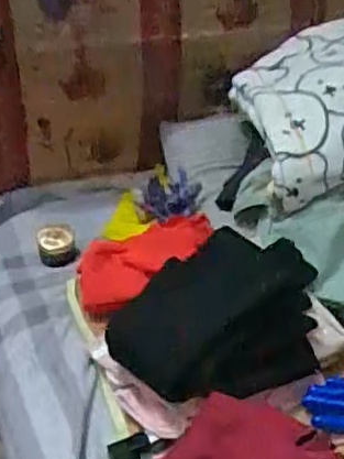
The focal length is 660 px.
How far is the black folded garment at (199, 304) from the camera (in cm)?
87.3
